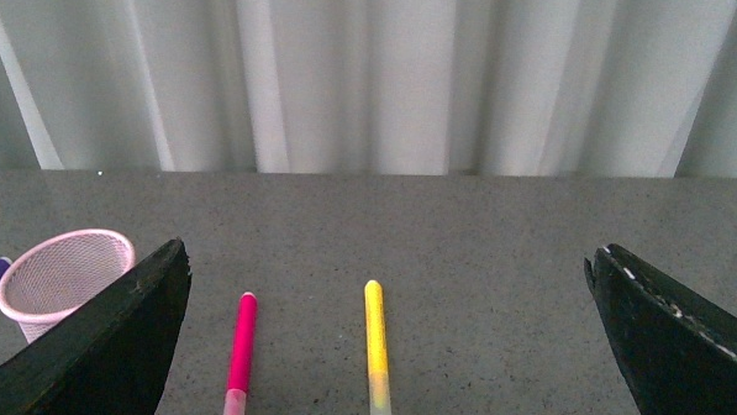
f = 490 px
pre-approach end effector alignment for the pink pen at [240, 352]: Left: 0.092m, down: 0.276m
measured fingertip distance to the cup at [61, 277]: 0.344m
finger-to-yellow pen at [375, 347] gap: 0.331m
the pink pen at [240, 352] axial distance ahead of gripper: 0.186m
